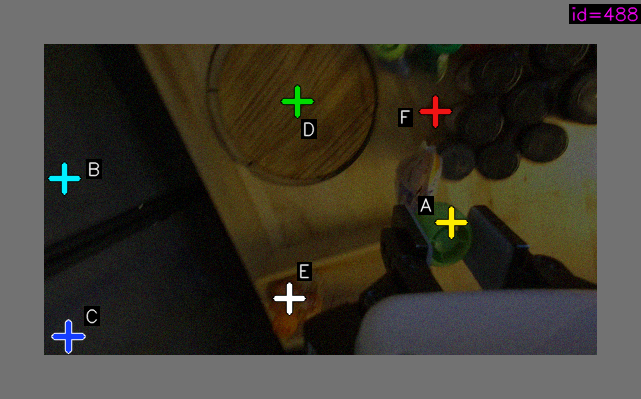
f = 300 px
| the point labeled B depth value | 0.486 meters. |
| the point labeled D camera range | 0.426 meters. |
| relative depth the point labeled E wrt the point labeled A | 0.285 meters. |
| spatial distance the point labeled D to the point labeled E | 0.278 meters. |
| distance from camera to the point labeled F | 0.419 meters. |
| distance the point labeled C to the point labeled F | 0.602 meters. |
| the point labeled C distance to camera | 0.424 meters. |
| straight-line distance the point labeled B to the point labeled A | 0.585 meters. |
